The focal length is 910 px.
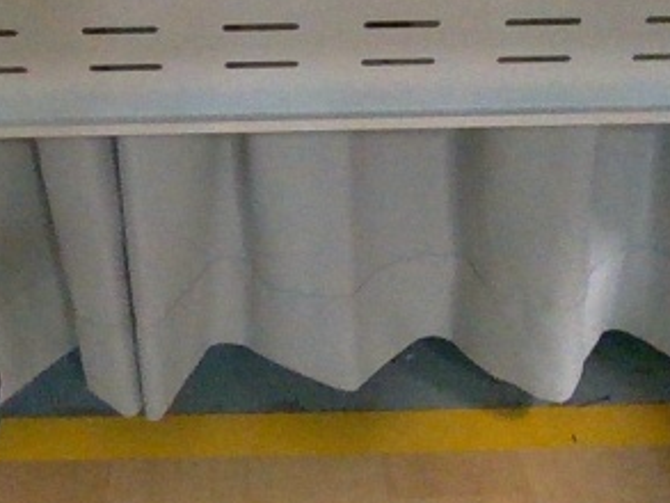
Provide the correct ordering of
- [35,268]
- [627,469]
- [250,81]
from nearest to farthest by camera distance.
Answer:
1. [250,81]
2. [35,268]
3. [627,469]

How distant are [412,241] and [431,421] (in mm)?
178

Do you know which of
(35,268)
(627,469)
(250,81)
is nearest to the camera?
(250,81)

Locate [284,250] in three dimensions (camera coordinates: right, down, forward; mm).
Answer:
(-38, -2, 686)

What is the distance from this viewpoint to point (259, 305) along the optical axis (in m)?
0.714

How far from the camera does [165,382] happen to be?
719 mm

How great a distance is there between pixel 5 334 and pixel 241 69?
294 millimetres

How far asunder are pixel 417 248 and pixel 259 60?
274 mm

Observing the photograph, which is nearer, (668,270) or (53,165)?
(53,165)

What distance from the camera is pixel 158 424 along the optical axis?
2.781 feet

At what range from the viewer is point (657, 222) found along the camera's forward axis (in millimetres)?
802

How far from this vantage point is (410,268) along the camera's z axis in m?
0.798

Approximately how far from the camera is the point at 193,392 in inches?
33.49

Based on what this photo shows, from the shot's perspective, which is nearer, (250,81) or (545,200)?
(250,81)

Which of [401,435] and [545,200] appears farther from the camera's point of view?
[401,435]

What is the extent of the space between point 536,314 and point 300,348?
19.2 centimetres

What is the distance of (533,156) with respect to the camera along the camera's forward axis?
72.5cm

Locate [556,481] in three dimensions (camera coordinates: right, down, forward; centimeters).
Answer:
(18.7, 19.4, 82.6)

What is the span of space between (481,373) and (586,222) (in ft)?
0.670

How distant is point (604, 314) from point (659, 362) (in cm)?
14.4

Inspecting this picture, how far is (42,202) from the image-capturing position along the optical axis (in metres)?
0.729

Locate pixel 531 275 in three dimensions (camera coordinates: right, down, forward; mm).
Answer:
(160, 18, 774)

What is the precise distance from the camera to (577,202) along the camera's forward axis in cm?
73.7
